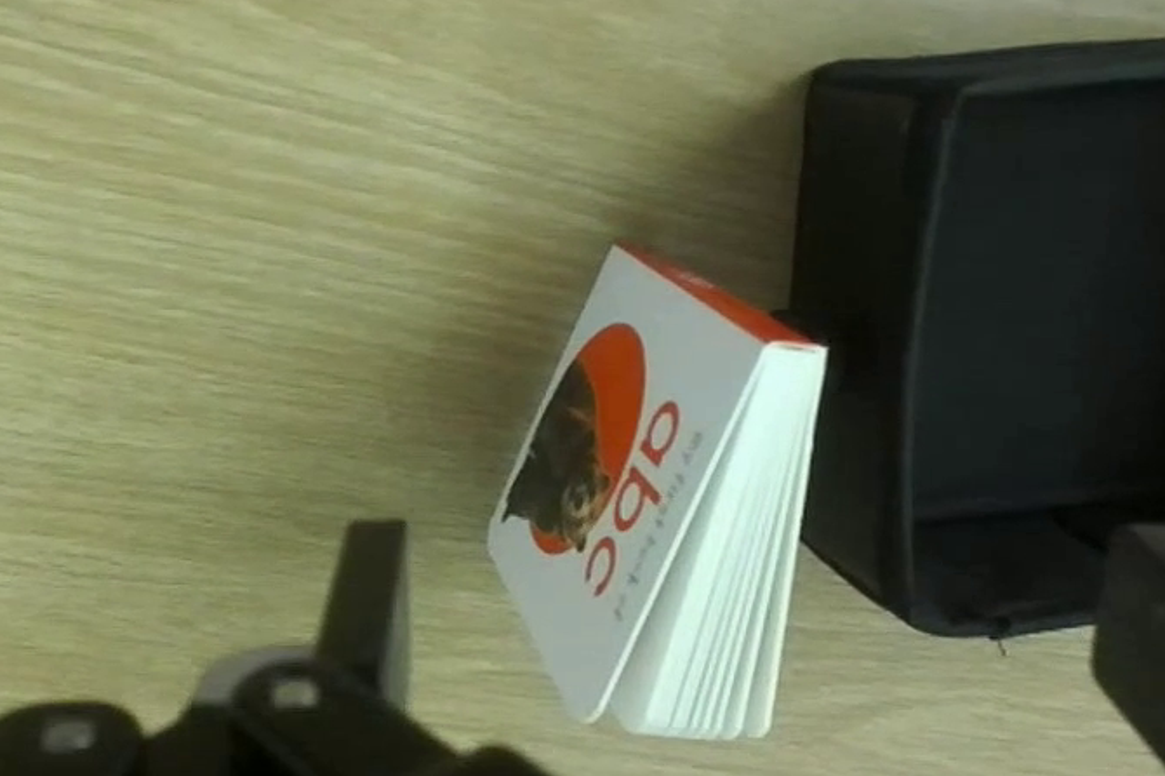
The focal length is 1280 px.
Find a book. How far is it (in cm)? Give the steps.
Location: (644, 522)
Edges: (616, 718), (683, 269)
Span in the image = √((683 − 616)² + (718 − 269)²) = 454 px
Physical span ≈ 10.3 cm
Depth = focal length × physical span ÷ span in the image = 1280 × 10.3 ÷ 454 = 29.0 cm
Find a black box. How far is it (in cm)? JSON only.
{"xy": [1162, 244], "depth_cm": 37.0}
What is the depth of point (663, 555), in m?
0.257
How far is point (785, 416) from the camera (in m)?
0.250
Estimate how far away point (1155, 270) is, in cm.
37.3
